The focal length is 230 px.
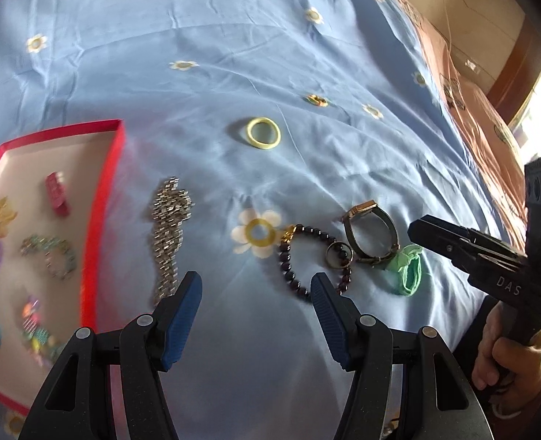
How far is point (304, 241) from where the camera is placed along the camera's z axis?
0.613 feet

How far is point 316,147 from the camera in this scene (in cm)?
24.5

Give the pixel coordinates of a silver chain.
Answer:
(168, 231)

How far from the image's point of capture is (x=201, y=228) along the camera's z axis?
0.175 metres

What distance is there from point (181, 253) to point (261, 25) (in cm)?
46.4

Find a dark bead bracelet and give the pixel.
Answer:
(303, 263)

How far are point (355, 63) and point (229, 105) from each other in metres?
0.398

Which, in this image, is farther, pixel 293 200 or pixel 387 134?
pixel 387 134

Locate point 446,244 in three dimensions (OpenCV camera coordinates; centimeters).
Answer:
(13.1, 1.8, 12.9)

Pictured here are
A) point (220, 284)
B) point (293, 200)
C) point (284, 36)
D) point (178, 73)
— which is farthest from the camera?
point (284, 36)

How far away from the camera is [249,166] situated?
0.215 meters

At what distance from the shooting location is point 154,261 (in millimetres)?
151

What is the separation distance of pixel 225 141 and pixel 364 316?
20.8 cm

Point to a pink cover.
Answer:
(460, 99)

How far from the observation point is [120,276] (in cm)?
13.7

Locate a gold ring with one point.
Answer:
[316,100]

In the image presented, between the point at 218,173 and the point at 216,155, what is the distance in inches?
0.90

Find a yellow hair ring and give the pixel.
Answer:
(263, 132)

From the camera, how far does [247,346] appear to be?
129mm

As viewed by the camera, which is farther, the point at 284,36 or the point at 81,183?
the point at 284,36

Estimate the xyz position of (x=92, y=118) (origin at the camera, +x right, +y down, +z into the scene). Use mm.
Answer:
(-223, -130, 197)

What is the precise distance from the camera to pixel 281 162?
0.226m

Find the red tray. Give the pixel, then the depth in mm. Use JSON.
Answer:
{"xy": [102, 212], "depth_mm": 150}
